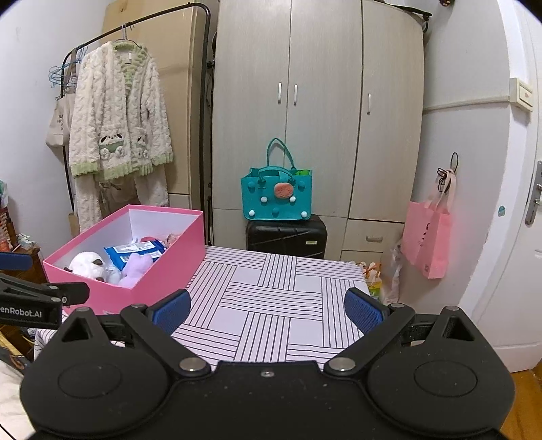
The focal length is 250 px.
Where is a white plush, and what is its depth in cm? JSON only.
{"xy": [85, 265], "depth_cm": 34.5}
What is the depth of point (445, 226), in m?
0.765
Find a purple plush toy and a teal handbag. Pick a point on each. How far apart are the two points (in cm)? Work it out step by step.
Purple plush toy: at (138, 265), depth ~ 39.4 cm
Teal handbag: at (273, 193), depth ~ 104.6 cm
Offset in the image plane ~ 33.9 cm
Depth offset = 104.6 - 39.4 = 65.2 cm
Distance = sqrt(offset in the image plane**2 + depth offset**2) = sqrt(33.9**2 + 65.2**2) = 73.5 cm
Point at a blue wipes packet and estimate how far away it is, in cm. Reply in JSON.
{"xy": [119, 254], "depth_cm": 42.5}
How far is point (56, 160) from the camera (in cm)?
108.1
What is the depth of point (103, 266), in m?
0.371
